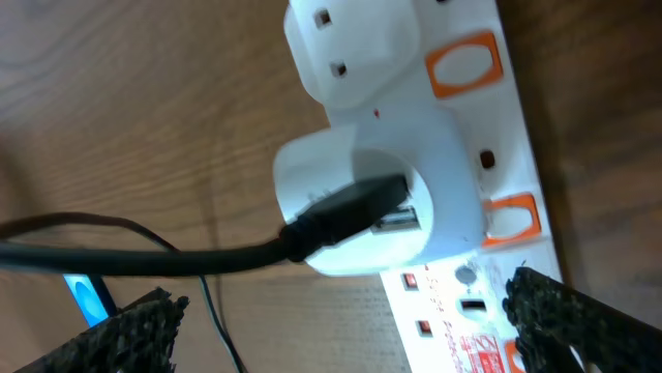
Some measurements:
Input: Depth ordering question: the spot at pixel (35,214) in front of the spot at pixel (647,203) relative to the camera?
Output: no
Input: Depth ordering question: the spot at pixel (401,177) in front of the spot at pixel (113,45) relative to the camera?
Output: yes
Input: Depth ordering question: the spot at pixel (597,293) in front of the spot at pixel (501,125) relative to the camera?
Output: no
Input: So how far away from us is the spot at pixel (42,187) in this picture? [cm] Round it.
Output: The range from the camera to the spot at pixel (42,187) is 36cm.
